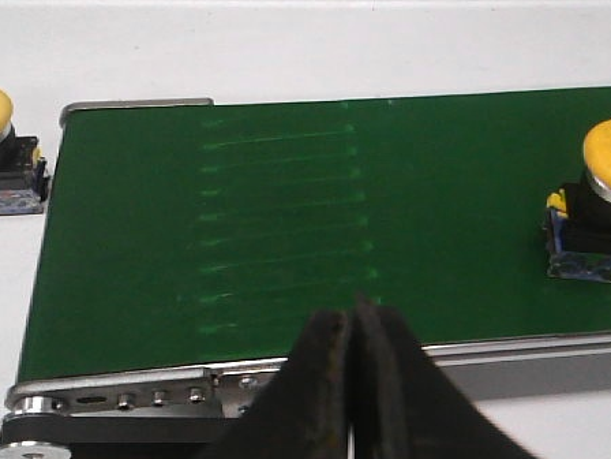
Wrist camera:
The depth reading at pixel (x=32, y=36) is 49.6 cm.
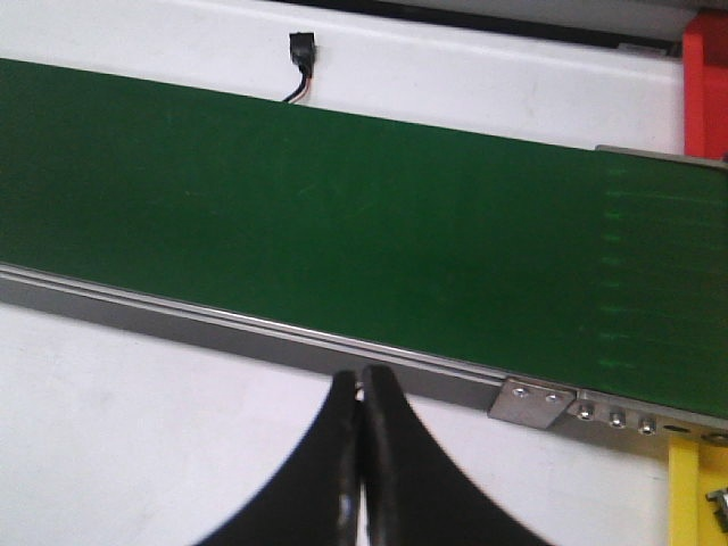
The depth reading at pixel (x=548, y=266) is 30.0 cm.
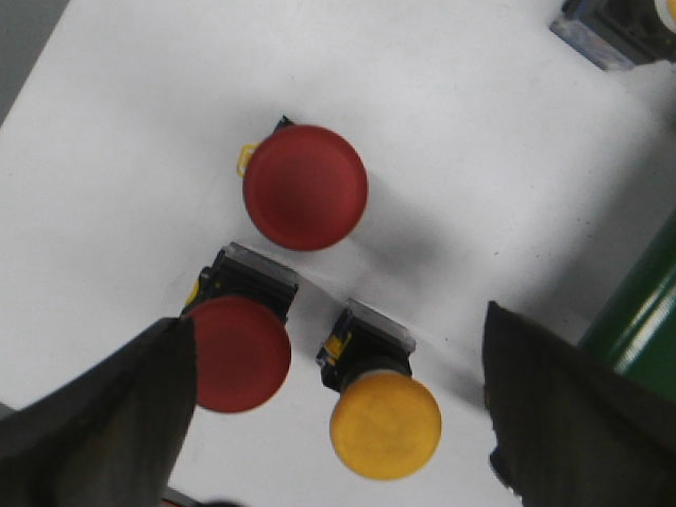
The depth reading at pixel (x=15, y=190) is 22.6 cm.
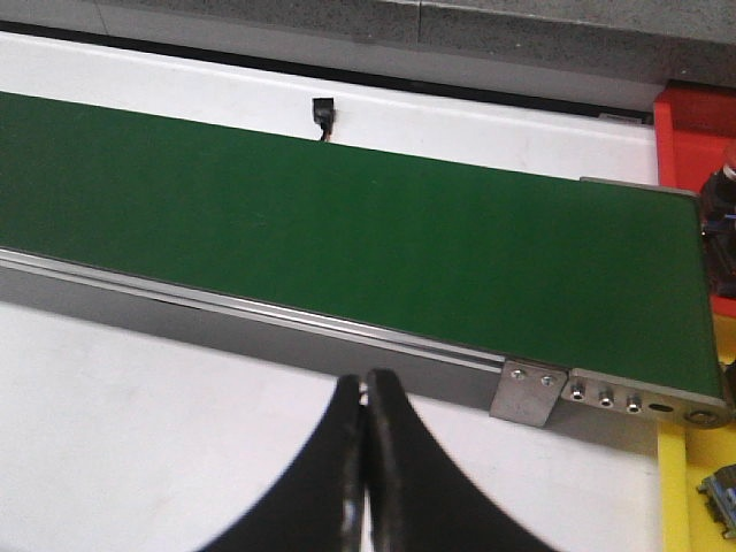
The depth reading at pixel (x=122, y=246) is 36.4 cm.
